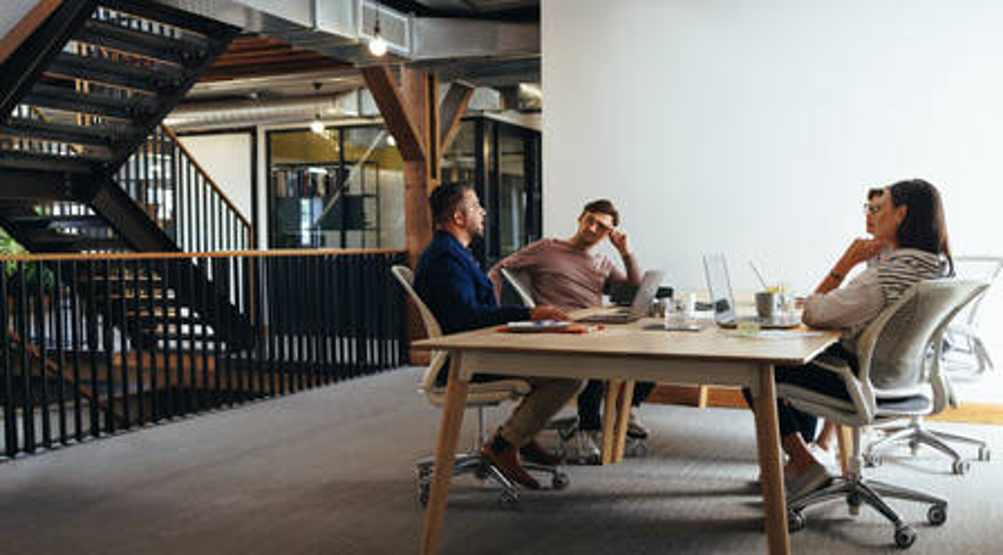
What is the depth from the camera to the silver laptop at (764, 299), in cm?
349.8
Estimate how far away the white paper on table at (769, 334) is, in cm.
304.7
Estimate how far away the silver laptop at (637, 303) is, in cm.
371.0
